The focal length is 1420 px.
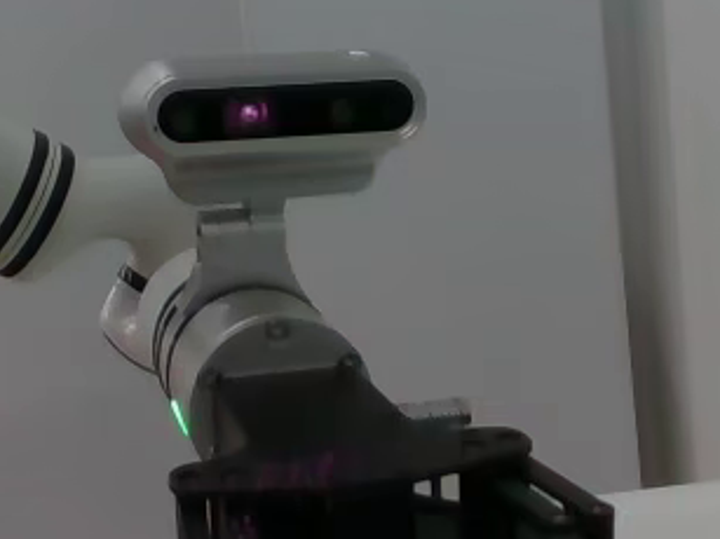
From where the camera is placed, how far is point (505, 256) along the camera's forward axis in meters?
1.268

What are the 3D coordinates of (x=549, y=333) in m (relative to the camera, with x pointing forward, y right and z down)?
(1.289, 0.171, 0.058)

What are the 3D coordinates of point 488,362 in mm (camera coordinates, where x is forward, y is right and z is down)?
(1291, 116, 84)

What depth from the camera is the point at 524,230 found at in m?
1.263

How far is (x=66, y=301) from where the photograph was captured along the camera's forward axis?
4.260ft

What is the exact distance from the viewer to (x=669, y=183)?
1.259 meters

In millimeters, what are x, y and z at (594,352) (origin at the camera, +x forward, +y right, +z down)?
(1295, 211, 75)

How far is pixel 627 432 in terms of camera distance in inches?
51.82

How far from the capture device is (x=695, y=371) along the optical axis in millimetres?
1280

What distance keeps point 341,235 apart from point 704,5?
14.18 inches

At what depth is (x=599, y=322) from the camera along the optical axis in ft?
4.226

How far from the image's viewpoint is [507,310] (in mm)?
1281

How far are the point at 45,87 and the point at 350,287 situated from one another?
0.317 meters

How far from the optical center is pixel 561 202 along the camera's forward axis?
1.259 meters
